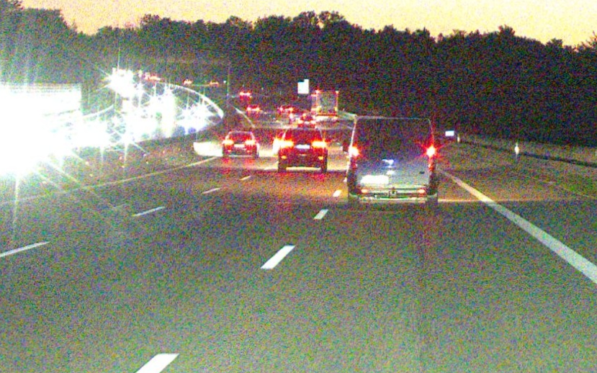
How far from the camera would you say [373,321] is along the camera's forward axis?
21.0 meters

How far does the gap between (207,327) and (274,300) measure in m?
3.38

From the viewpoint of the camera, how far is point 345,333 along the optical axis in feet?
63.7

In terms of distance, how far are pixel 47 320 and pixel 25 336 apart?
181 centimetres

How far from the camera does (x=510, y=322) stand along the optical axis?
68.2 ft

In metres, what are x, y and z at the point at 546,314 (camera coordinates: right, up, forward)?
(2.22, -1.14, 21.98)

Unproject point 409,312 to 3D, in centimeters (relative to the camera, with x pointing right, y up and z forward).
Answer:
(99, -112, 2194)

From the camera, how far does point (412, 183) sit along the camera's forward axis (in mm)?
51281

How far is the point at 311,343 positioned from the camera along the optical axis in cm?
1850

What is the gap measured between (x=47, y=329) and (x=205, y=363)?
120 inches

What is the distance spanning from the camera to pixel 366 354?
17712 mm

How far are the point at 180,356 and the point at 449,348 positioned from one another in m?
2.18

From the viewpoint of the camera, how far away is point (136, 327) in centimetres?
1974

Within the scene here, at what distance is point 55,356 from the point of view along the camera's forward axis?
17308 mm

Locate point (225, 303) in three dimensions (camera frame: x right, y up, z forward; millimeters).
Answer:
(-669, -1079, 22925)

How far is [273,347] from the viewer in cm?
1822

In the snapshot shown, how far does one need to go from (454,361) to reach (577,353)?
4.17 feet
